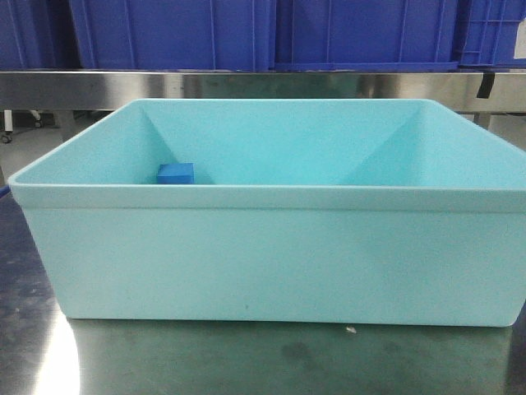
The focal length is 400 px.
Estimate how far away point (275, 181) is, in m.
0.46
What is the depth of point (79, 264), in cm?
24.8
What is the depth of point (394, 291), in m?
0.25
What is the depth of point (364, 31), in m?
0.76
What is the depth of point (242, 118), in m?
0.44
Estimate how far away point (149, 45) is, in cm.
68.2
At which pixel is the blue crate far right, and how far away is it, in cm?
(488, 33), 76.3 cm
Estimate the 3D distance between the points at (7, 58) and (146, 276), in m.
0.62
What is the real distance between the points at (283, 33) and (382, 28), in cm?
18.4
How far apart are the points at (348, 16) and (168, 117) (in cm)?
47.7
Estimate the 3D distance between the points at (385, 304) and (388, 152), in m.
0.23
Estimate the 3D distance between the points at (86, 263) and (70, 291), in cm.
2.5
